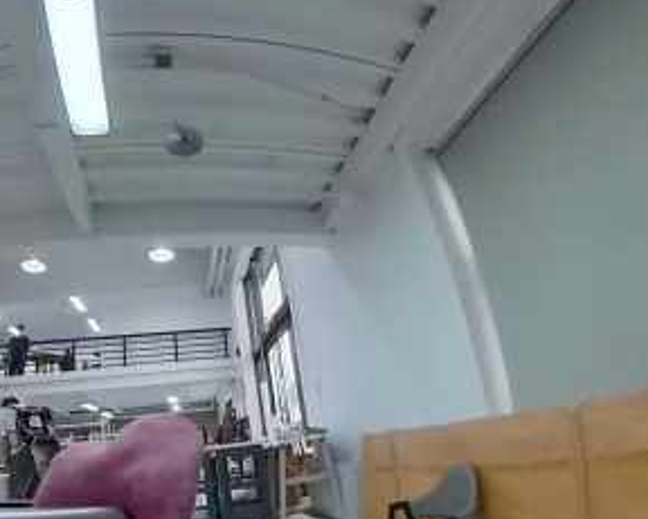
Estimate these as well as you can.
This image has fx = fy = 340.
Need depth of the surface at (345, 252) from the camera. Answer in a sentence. From the look of it, the surface at (345, 252) is 2.95m from the camera.
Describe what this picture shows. It is a tilted, upward view of a bright, high-ceilinged indoor space with a railed upper level, tall windows, a couple of people in the background, and a soft pink object, a grey chair back and a tan panel in the foreground.
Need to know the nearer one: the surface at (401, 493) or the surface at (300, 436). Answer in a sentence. Of the surface at (401, 493) and the surface at (300, 436), the shallower in depth is the surface at (401, 493).
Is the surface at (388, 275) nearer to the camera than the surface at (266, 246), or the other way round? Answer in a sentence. In the depth comparison of the surface at (266, 246) and the surface at (388, 275), the closer one is the surface at (388, 275).
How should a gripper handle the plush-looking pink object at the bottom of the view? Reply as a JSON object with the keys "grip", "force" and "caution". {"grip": "close the jaws around a thick part of the soft body", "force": "gentle to moderate, letting the material compress", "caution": "lift slowly and check that it is not attached to or caught on anything"}
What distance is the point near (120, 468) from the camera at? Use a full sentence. The camera's distance to the point near (120, 468) comes out to 0.12m.
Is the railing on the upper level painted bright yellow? No, the railing on the upper level is black.
